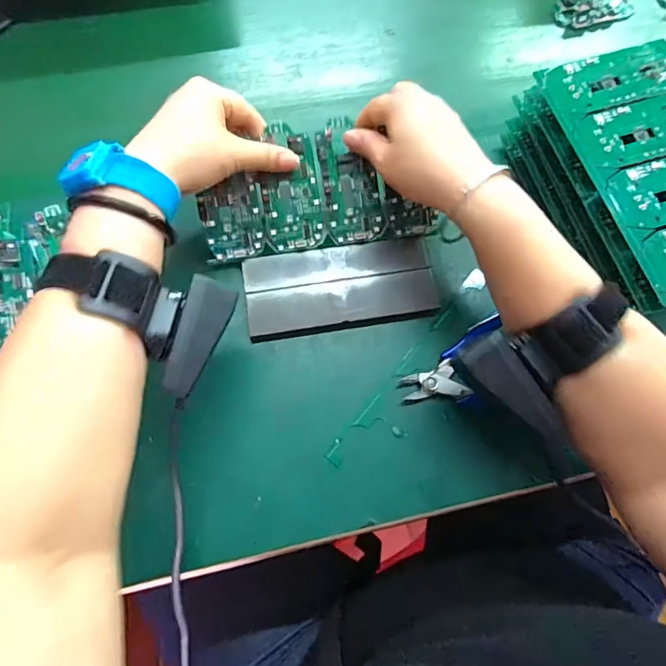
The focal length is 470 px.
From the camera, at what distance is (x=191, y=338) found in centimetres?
27.5

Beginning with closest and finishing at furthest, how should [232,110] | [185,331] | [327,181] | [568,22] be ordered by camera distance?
[185,331]
[232,110]
[327,181]
[568,22]

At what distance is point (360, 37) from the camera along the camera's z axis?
469 mm

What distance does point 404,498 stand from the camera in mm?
339

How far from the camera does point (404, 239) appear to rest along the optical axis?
1.260 ft

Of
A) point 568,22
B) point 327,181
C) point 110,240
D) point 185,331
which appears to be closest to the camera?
point 110,240

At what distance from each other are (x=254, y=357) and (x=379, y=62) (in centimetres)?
33.2

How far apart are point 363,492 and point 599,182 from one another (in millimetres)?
267

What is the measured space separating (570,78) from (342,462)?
1.067 ft

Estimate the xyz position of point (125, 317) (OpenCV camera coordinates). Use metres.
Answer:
(-0.106, -0.009, 0.244)

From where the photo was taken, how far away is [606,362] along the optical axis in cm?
26.7

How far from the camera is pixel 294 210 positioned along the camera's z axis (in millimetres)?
369

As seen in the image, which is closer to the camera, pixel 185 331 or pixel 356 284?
pixel 185 331

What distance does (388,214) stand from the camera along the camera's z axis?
1.240 ft

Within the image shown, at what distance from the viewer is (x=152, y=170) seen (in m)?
0.268

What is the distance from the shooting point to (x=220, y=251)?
36.8cm

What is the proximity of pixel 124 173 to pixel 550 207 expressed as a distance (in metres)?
0.322

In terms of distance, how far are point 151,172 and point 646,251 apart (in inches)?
12.30

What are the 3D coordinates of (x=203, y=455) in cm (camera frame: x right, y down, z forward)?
(-8.9, 8.4, 34.1)

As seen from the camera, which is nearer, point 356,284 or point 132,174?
point 132,174

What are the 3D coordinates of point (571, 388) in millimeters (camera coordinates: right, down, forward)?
(141, 32, 283)

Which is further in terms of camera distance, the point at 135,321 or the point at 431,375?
the point at 431,375

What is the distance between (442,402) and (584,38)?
44.0 cm
